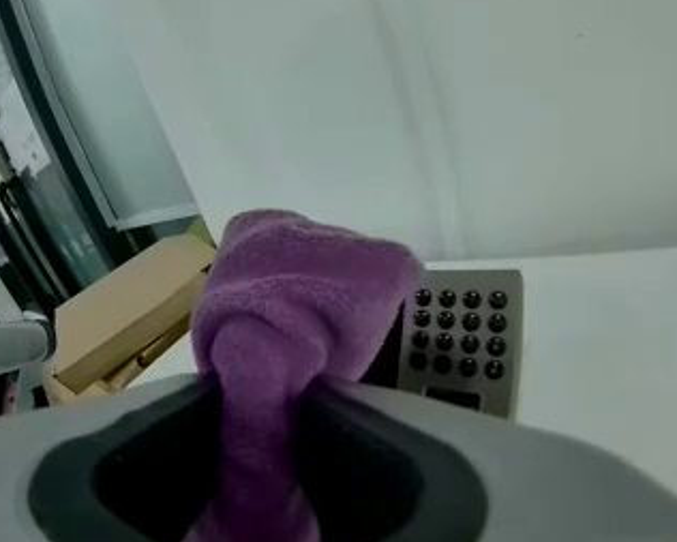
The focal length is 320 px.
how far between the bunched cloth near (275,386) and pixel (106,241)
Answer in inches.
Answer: 56.4 in
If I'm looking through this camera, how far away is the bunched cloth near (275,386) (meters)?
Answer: 0.096 m
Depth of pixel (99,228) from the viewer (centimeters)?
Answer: 111.8 cm
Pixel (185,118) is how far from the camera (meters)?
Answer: 0.409 m
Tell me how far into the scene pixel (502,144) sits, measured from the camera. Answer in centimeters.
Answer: 34.3 cm
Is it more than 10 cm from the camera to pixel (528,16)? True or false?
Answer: true
